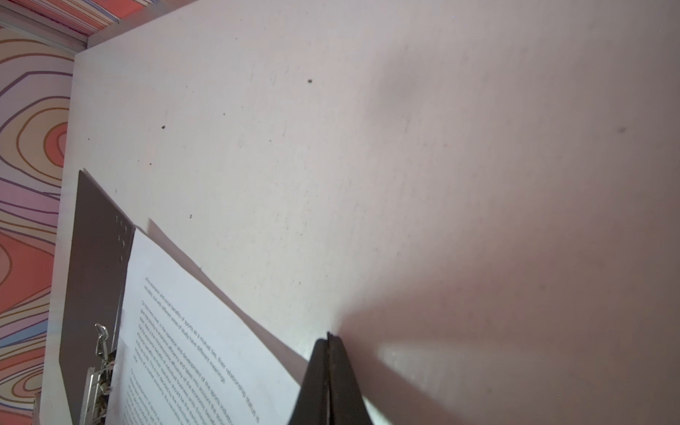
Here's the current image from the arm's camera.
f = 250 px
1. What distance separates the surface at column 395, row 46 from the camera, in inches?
3.6
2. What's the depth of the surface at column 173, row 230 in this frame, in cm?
18.0
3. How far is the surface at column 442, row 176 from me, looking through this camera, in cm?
8.2
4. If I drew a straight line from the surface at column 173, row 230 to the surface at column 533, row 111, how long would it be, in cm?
21.3
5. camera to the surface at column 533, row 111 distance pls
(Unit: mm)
70
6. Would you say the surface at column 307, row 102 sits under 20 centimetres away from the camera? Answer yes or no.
Yes.
